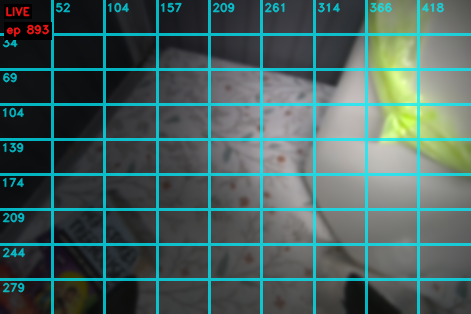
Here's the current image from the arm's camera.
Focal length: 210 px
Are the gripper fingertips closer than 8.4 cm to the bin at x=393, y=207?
no
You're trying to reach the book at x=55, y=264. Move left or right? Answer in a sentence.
It's left for the book at x=55, y=264.
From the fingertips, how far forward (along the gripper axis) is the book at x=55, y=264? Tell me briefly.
About 11.6 cm along the axis.
